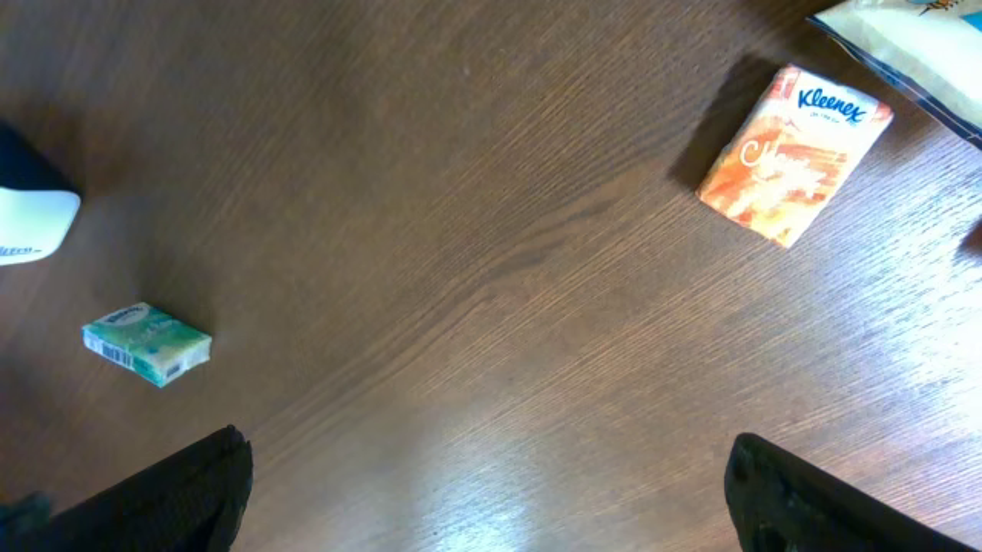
Question: Project the fingertip-to-barcode seen at (114, 353) vector onto the approach axis: how long is it?
(A) 0.248 m (B) 0.471 m (C) 0.895 m (D) 0.131 m
Answer: (A)

Question: To center the gripper's aim on the orange barcoded pack, which vertical direction in the camera picture?
(A) up (B) down
Answer: (A)

Question: How far forward along the gripper's axis does the orange barcoded pack sit relative to the gripper's fingertips?
(A) 0.052 m (B) 0.114 m (C) 0.170 m (D) 0.077 m
Answer: (C)

Question: how much to nudge the hand left or right for the orange barcoded pack
(A) right by 0.154 m (B) left by 0.154 m
Answer: (A)

Question: left or right to line up w/ the barcode seen at (114, 353)?
(A) left (B) right
Answer: (A)

